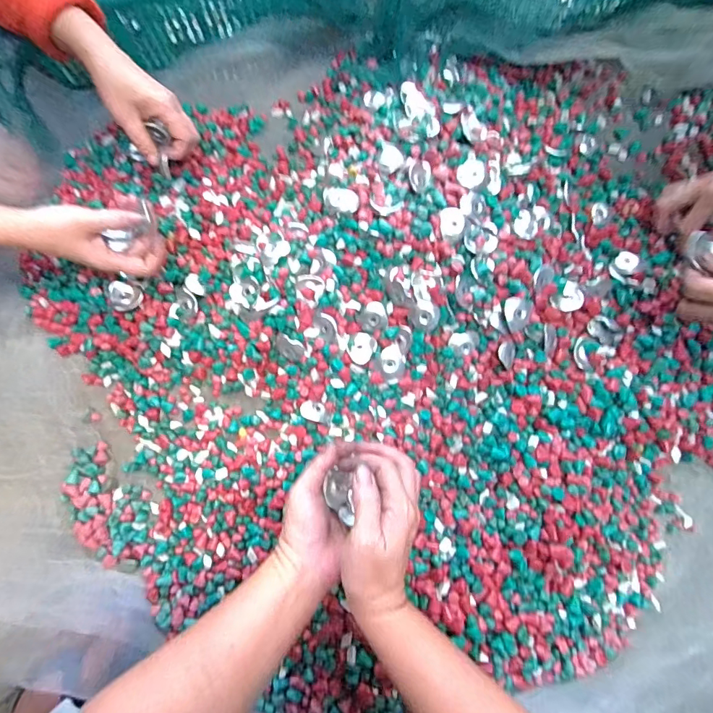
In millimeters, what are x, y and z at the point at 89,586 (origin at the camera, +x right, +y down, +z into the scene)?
(-285, 245, 462)

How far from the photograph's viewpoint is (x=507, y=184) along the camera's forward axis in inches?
20.86

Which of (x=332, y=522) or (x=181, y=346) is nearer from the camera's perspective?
(x=332, y=522)

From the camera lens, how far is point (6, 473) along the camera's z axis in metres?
0.493

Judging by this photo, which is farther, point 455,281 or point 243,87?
point 243,87

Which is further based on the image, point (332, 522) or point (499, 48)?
point (499, 48)

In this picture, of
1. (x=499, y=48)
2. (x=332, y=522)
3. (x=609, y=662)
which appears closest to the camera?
(x=332, y=522)

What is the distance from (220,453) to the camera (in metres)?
0.506

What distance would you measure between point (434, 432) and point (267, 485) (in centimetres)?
20.1

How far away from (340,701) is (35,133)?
0.743 meters

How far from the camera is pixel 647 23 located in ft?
1.645

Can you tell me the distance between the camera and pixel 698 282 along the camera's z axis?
388mm

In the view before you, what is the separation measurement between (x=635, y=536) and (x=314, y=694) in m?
0.385

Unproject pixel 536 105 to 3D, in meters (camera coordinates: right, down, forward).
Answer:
(0.240, -0.333, 0.576)

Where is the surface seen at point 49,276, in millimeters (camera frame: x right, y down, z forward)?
(-384, -100, 542)

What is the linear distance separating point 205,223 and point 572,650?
0.641 meters

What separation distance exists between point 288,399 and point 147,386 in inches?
6.74

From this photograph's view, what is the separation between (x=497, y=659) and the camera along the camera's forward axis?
0.445 meters

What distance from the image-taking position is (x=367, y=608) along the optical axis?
0.315 m

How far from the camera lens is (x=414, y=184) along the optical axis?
0.495 meters

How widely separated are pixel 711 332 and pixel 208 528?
0.623 m

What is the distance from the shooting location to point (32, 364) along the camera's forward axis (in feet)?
1.751

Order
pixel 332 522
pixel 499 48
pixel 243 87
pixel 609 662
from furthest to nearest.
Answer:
pixel 243 87
pixel 499 48
pixel 609 662
pixel 332 522
